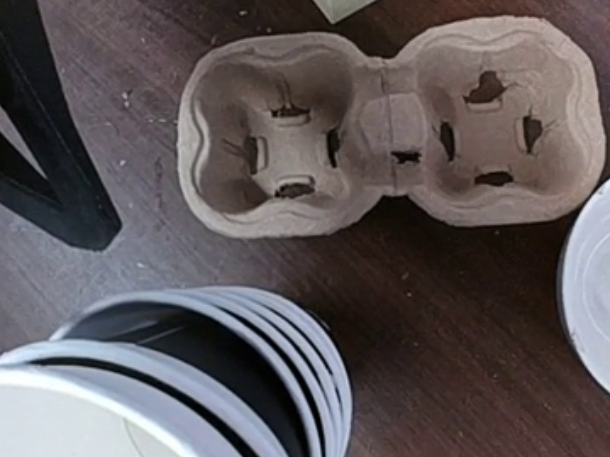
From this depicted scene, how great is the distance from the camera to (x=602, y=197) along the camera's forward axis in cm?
23.8

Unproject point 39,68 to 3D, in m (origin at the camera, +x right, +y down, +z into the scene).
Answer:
(-0.070, -0.044, 0.139)

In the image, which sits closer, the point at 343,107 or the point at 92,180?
the point at 92,180

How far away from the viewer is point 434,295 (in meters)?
0.306

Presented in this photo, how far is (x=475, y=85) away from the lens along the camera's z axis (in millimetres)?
307

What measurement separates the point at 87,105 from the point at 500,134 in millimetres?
255

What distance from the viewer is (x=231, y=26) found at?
34.3 centimetres

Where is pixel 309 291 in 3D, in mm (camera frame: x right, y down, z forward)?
(2, 35, 316)

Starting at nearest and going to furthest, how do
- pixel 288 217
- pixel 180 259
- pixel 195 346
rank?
1. pixel 195 346
2. pixel 288 217
3. pixel 180 259

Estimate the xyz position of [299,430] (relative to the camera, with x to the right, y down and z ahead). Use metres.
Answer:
(-0.001, 0.047, 0.128)

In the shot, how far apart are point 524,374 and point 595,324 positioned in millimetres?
52

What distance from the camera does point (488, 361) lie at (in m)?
0.297

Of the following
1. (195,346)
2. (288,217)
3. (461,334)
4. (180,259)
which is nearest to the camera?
(195,346)

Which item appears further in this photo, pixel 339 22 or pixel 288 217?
pixel 339 22

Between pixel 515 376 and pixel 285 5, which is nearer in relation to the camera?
pixel 515 376

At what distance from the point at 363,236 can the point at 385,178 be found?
4.6 cm

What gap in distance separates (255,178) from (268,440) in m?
0.238

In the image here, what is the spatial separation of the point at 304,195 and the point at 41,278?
17.8cm

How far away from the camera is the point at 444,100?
0.313 m

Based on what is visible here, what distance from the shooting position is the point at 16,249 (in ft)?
1.142

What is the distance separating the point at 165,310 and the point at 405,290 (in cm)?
18.4

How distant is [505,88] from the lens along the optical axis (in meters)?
0.306

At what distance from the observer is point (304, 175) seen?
0.321 m
